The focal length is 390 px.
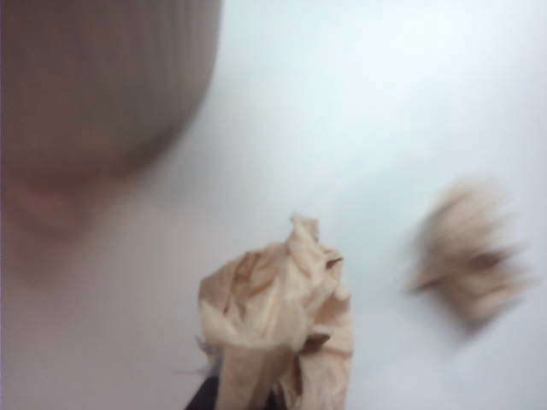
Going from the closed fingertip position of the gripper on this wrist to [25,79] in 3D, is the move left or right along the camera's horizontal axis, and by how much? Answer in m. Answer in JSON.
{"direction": "left", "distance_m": 0.076}

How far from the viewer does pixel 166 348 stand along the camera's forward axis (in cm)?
20.9

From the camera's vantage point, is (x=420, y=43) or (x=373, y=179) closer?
(x=373, y=179)

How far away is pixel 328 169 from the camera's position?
24.8cm

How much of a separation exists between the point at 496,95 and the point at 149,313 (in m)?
0.27

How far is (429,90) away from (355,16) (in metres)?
0.07

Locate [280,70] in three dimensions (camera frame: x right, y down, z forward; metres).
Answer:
(0.000, -0.090, 0.258)

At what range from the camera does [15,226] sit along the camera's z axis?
8.38 inches

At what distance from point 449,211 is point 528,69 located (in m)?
0.15

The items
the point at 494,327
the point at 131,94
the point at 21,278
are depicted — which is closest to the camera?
the point at 131,94

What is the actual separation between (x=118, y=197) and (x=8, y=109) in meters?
0.09

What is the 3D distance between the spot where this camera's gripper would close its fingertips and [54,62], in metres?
0.11

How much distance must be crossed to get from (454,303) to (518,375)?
57mm

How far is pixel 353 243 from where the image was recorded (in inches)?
9.40

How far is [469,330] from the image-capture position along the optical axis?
237 millimetres

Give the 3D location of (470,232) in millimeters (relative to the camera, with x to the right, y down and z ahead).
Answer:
(104, 15, 214)

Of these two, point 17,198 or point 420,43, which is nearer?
point 17,198

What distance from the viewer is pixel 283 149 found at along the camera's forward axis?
0.25 m

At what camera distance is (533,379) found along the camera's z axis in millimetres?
235

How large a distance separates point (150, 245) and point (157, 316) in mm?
39

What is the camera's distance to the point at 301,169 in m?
0.24

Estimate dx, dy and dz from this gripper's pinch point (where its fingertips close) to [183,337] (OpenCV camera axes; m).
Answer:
(-0.044, 0.034, 0.117)

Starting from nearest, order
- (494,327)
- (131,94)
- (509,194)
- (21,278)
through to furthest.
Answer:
(131,94), (21,278), (494,327), (509,194)

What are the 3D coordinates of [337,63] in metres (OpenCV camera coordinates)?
(0.038, -0.097, 0.266)

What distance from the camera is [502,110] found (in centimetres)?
27.7

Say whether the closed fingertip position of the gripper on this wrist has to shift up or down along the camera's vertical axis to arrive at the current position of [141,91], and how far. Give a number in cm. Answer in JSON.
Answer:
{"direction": "up", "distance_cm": 8.9}
